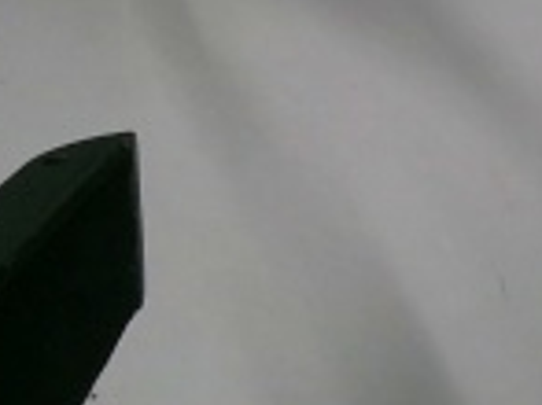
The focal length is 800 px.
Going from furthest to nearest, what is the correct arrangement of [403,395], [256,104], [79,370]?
[256,104]
[403,395]
[79,370]

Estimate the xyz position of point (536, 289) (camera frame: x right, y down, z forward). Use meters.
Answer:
(0.060, 0.019, 0.177)

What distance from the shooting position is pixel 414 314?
7.11 inches

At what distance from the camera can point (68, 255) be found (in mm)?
82

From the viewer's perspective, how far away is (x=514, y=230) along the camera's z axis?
186mm

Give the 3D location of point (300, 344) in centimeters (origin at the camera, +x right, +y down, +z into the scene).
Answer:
(0.7, 3.1, 18.2)

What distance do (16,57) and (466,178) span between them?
0.143m

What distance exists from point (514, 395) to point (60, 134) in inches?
5.49

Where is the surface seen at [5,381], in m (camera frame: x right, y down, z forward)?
(-0.022, 0.015, 0.072)

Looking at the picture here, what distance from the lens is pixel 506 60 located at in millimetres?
214

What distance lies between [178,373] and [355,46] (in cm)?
10.3

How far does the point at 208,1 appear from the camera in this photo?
0.250m

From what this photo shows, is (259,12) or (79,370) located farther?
(259,12)

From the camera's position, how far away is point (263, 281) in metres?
0.193

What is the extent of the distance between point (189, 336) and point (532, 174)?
0.296 feet

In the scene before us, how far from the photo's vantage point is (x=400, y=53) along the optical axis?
0.732ft

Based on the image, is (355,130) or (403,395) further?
(355,130)

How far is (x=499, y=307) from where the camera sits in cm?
17.7

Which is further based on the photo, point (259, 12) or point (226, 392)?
point (259, 12)

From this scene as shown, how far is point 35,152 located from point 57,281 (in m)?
0.157

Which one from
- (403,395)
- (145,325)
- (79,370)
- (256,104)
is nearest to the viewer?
(79,370)

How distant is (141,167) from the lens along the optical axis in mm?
219

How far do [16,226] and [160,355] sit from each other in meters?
0.115
